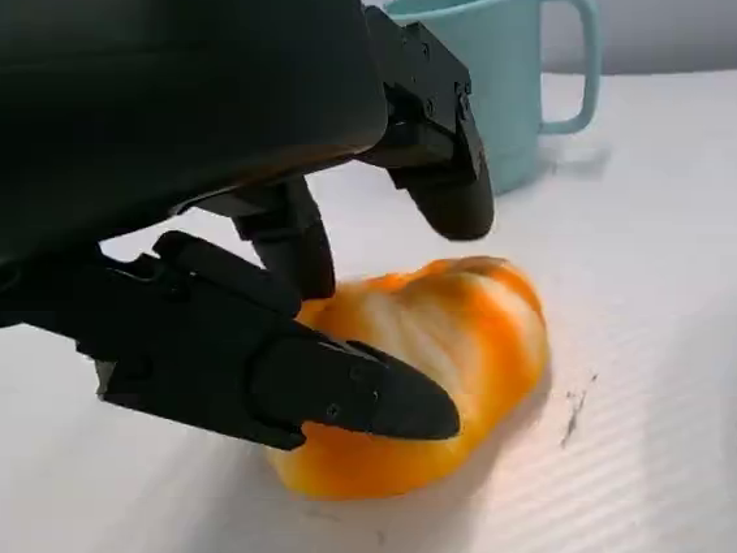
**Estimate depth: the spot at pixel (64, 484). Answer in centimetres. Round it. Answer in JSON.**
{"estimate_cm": 19}

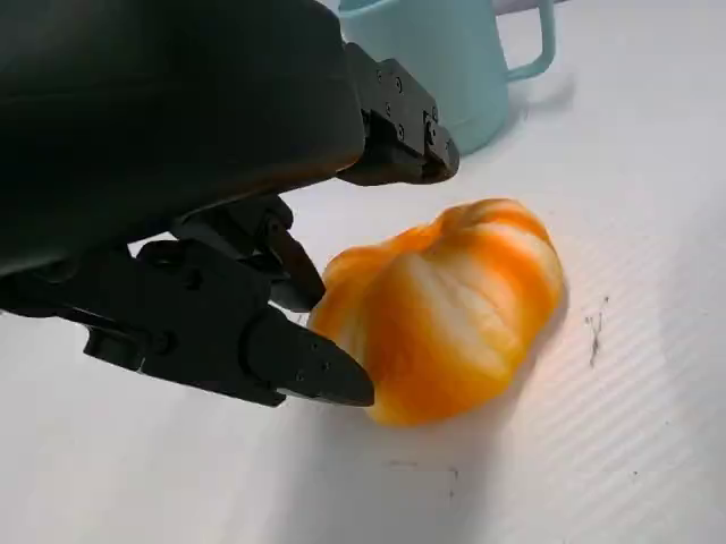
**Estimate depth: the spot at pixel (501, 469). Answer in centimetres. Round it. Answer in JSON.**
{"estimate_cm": 15}

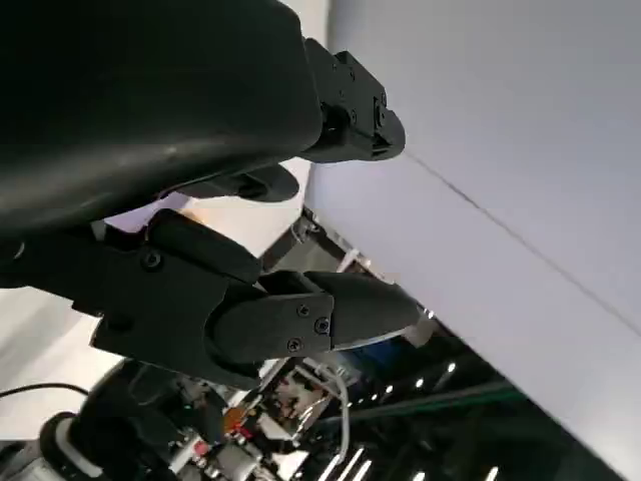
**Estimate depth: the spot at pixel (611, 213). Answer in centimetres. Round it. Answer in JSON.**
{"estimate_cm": 45}

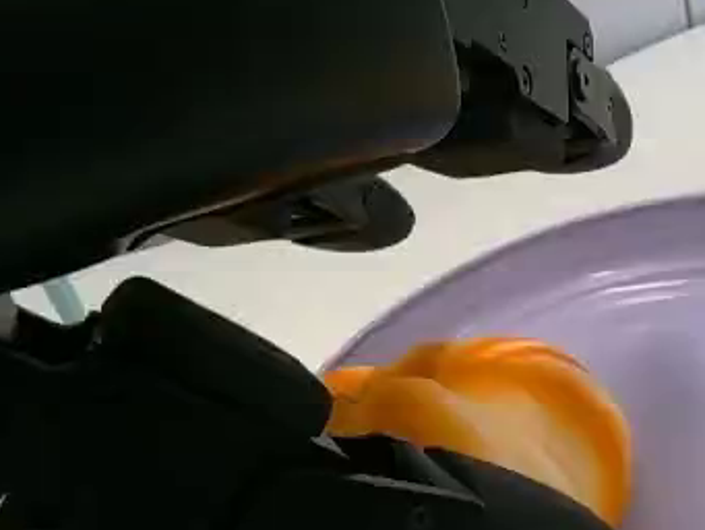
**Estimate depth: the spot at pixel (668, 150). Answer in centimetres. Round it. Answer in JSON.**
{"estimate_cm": 36}

